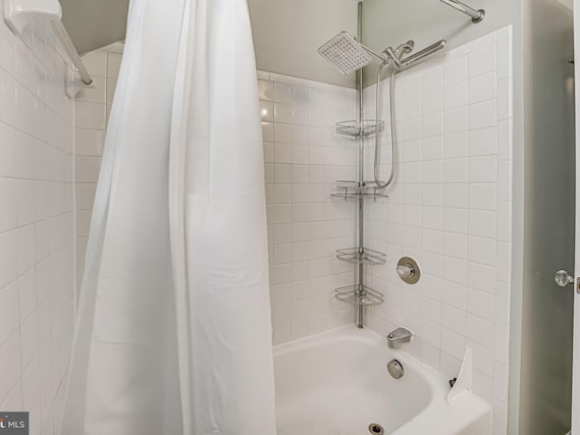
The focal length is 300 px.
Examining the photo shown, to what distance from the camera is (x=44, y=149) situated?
2.64 feet

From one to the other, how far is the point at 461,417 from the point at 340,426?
1.94ft

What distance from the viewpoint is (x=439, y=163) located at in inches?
51.9

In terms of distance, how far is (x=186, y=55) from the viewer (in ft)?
2.05

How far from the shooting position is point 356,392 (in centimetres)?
161

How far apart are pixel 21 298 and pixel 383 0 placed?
76.6 inches

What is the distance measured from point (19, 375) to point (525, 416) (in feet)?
5.26

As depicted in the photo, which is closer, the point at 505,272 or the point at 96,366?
the point at 96,366

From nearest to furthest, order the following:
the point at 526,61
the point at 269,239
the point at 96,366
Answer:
the point at 96,366 < the point at 526,61 < the point at 269,239

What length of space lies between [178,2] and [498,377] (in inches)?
62.2

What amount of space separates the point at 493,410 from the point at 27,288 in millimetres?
1586

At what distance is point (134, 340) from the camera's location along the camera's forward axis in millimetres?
648

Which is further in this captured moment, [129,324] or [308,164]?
[308,164]

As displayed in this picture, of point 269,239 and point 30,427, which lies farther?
point 269,239

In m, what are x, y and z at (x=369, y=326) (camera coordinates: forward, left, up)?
(1.73, -0.46, -0.63)

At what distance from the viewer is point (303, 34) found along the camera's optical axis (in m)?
1.59

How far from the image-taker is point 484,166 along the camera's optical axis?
1.16 metres

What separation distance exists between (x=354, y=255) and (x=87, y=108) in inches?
57.5

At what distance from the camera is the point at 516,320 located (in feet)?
3.62

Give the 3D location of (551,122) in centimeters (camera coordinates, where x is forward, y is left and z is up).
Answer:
(119, -103, 37)

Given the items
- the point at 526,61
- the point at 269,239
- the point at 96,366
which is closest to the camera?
the point at 96,366

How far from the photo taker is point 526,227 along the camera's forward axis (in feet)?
3.57

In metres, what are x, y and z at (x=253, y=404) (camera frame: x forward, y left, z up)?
(0.64, 0.08, -0.41)
